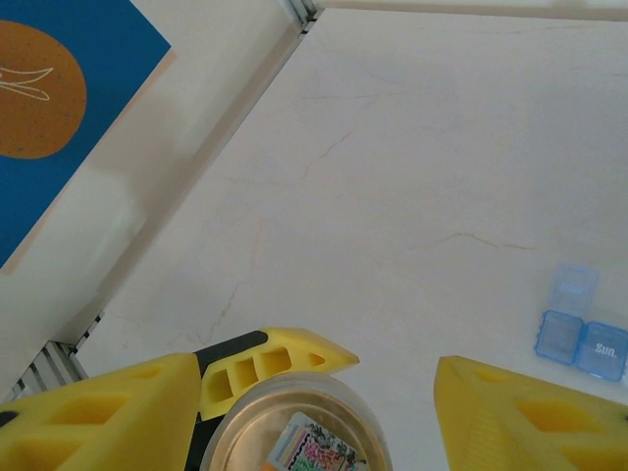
Left or right: which way must the jaws travel to line up with the blue box at column 602, row 352?
Right

How much more forward travel do the fingers need to be level with the blue box at column 602, row 352?
14.7 cm

